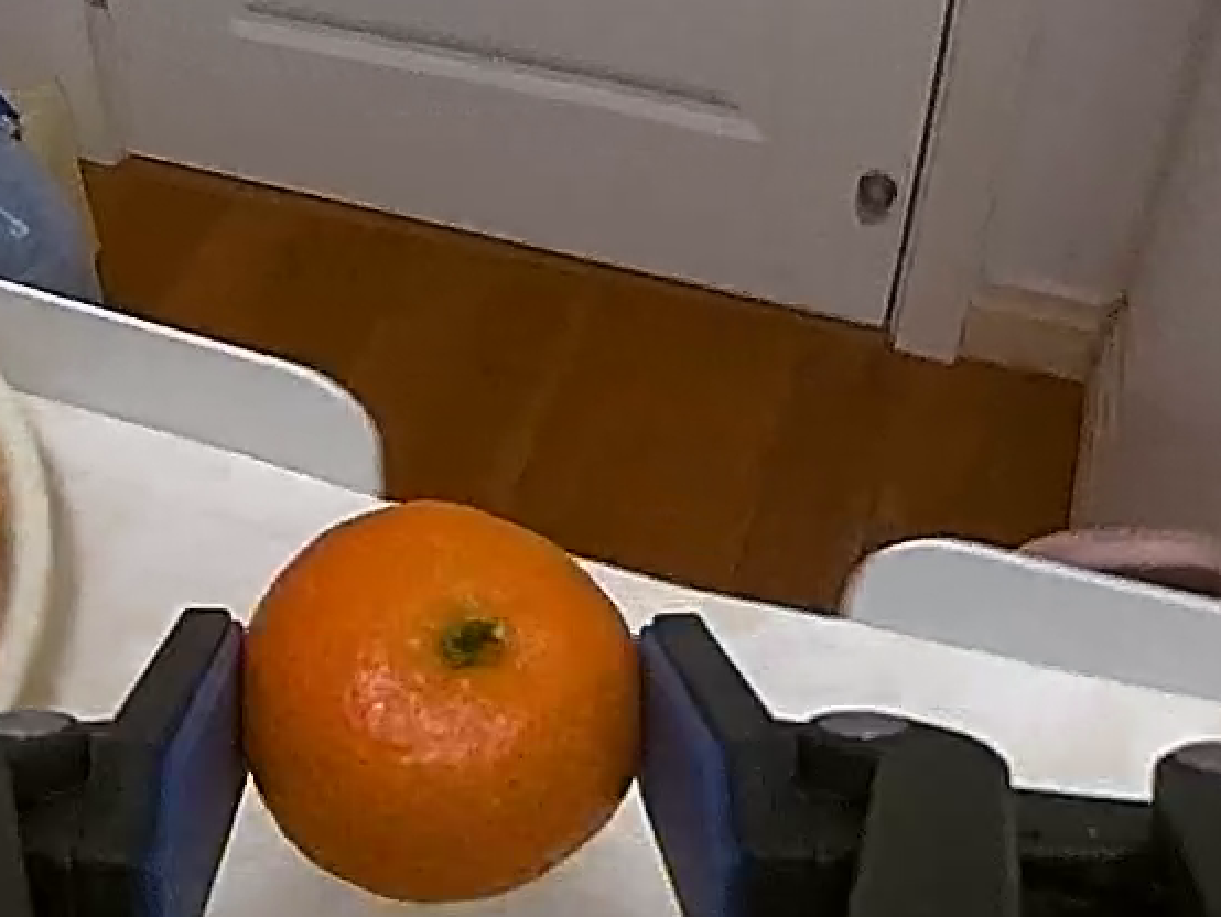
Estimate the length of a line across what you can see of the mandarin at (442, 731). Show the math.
Physical size ~ 3.4 cm
Edges: (442, 501), (442, 904)
Size in the image = 904 - 501 = 403 px
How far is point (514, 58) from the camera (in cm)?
137.9
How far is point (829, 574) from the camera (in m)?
1.259
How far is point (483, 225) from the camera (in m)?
1.521
